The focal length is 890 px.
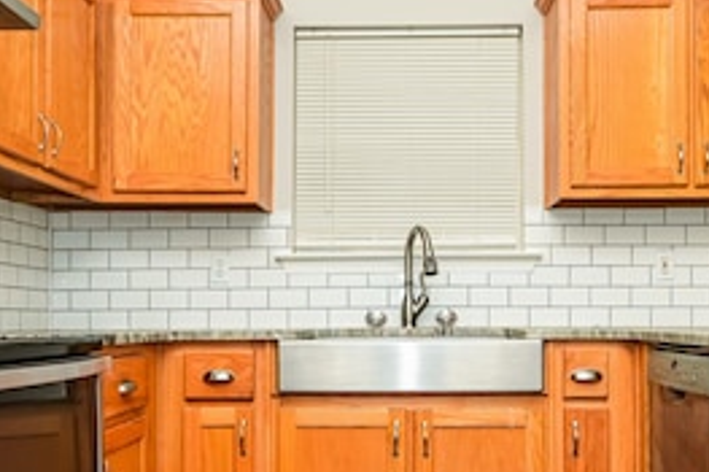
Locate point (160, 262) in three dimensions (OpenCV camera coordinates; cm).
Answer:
(-77, 11, 357)

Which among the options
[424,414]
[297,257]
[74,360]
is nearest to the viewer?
[74,360]

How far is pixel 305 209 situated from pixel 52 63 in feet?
3.80

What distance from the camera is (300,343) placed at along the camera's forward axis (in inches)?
114

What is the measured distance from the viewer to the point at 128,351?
2719mm

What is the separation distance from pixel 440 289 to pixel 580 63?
1.01 m

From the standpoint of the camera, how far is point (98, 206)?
3381 mm

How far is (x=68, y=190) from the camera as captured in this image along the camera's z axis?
9.75 feet

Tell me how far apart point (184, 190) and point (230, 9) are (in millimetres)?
670

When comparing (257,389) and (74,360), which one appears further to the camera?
(257,389)

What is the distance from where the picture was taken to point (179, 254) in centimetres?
357

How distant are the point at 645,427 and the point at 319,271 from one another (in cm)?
140

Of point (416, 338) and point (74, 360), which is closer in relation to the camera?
point (74, 360)

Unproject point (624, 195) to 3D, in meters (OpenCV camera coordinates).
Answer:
(0.96, -0.14, 3.17)

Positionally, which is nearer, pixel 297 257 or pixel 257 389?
pixel 257 389

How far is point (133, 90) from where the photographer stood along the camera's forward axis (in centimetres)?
325

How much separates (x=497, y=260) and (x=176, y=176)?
4.17 feet

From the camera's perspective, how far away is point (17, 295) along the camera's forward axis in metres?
3.27

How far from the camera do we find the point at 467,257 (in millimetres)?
3512

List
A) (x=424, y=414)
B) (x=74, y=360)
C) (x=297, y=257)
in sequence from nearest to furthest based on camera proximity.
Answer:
(x=74, y=360), (x=424, y=414), (x=297, y=257)

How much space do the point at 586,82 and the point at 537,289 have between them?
832 mm

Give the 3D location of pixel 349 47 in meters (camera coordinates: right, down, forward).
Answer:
(-0.02, -0.76, 3.63)

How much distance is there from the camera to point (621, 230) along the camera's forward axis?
3489 millimetres
